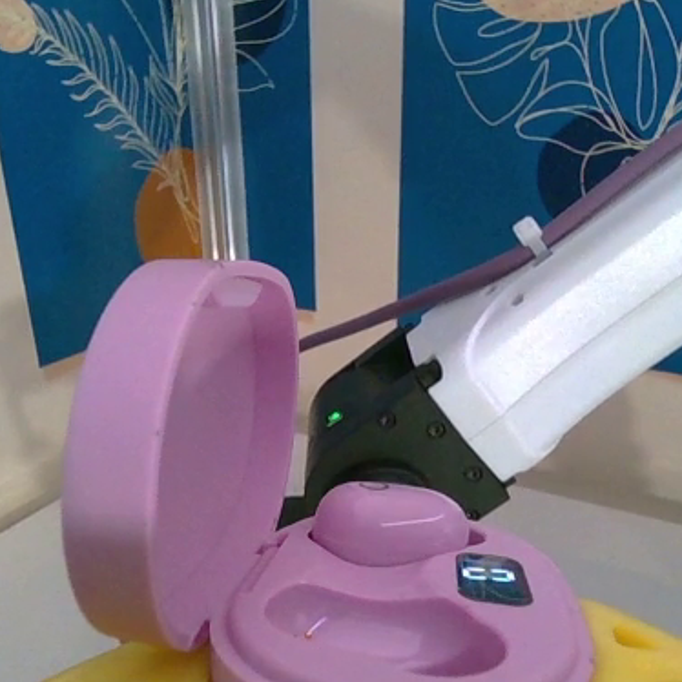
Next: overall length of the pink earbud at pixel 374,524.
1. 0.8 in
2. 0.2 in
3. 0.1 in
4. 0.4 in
1
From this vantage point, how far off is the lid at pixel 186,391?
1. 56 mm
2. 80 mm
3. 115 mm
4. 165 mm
2
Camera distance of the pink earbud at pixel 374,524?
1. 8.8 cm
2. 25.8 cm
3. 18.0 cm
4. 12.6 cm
1
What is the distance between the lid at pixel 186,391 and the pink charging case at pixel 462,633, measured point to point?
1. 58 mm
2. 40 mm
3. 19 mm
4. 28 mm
2
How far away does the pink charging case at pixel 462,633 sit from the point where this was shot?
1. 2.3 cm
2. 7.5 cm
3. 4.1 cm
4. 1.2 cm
2
